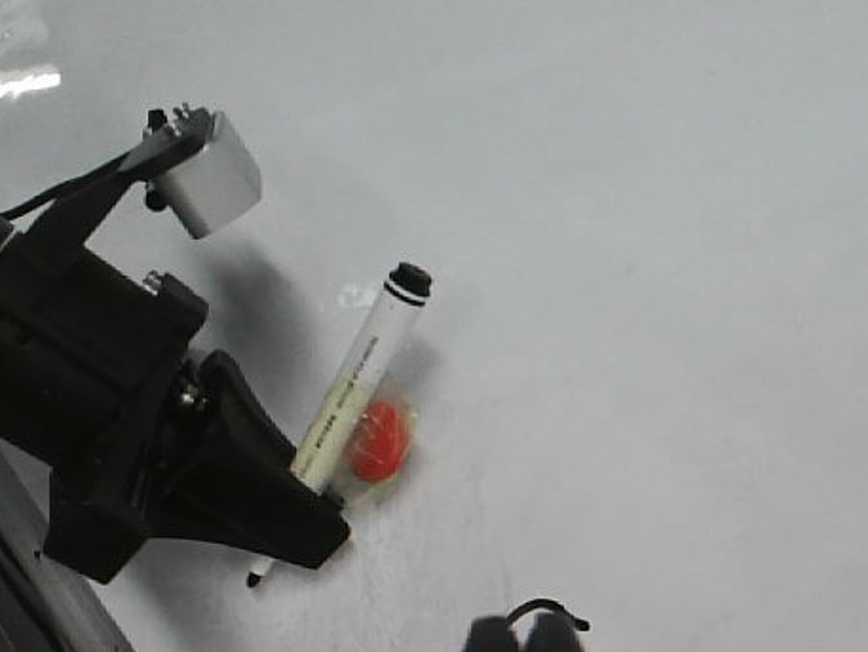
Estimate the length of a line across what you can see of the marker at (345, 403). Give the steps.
Actual size ≈ 8.4 cm
Edges: (304, 481), (418, 268)
Size in pixels = √((418 - 304)² + (481 - 268)²) = 242 px
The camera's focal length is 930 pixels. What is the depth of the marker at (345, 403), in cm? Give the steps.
Depth = focal length · actual size / size in pixels = 930 · 8.4 / 242 = 32.3 cm
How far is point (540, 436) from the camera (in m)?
0.332
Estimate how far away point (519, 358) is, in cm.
34.0
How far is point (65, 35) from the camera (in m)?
0.469
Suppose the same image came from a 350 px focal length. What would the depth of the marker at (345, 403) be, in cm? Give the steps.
Depth = focal length · actual size / size in pixels = 350 · 8.4 / 242 = 12.1 cm
